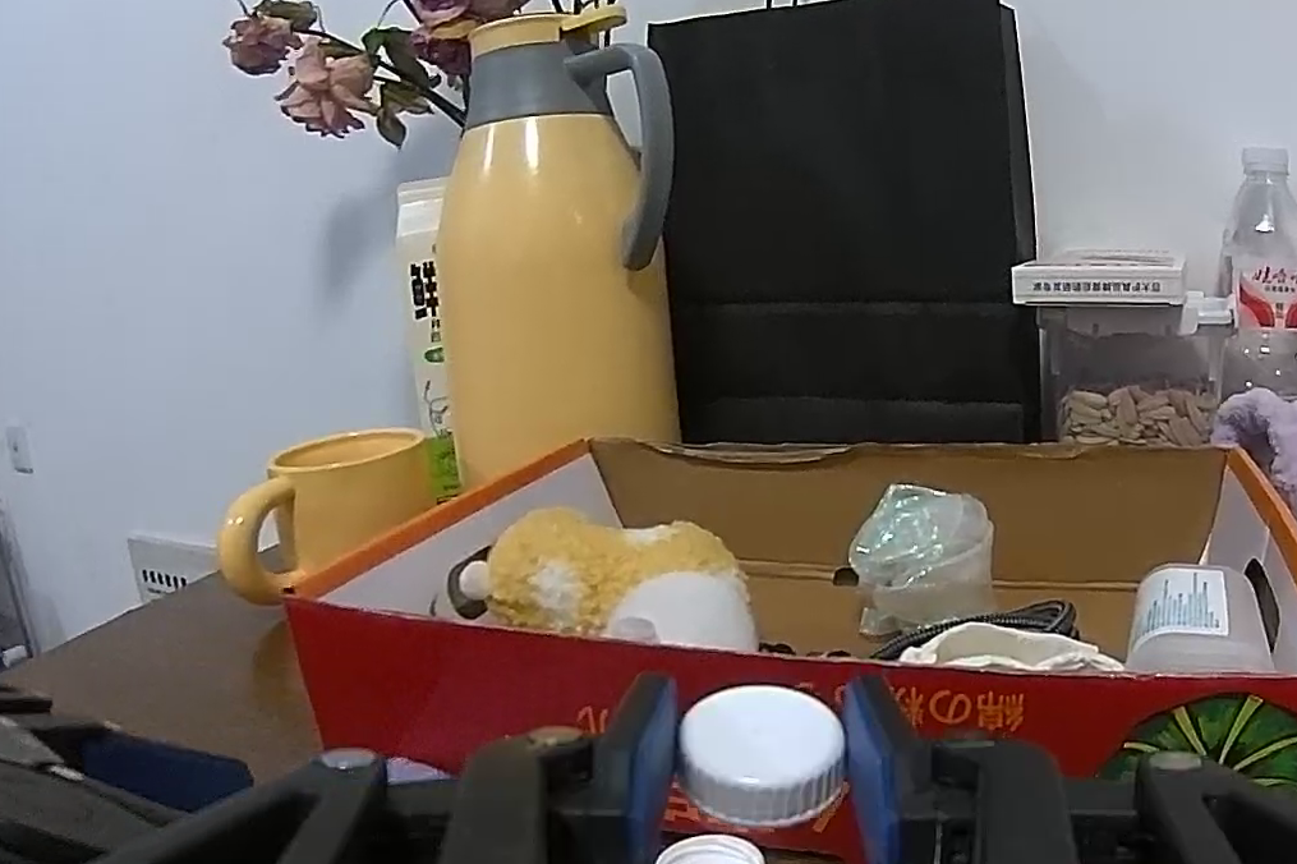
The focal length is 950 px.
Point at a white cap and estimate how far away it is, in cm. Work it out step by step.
Position in the image: (763, 756)
Opposite edges: (681, 760), (845, 760)
Apparent size = 845 − 681 = 164 px
True size ≈ 2.1 cm
Distance = focal length × true size ÷ apparent size = 950 × 2.1 ÷ 164 = 12.2 cm
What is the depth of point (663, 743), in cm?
11.6
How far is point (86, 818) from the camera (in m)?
0.121
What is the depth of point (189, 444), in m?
1.065
